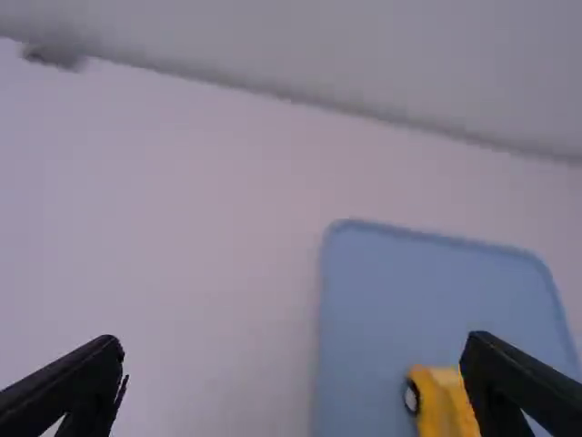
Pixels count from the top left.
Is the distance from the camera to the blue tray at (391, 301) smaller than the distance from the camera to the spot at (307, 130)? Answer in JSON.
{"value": true}

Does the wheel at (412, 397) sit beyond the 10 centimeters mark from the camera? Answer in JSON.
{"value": true}

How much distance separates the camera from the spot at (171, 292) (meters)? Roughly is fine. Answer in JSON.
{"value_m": 0.32}

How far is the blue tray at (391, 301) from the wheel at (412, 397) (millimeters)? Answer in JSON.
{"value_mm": 88}

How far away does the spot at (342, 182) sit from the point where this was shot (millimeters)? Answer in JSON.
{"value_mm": 412}

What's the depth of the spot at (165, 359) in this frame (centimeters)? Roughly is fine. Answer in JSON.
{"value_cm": 29}

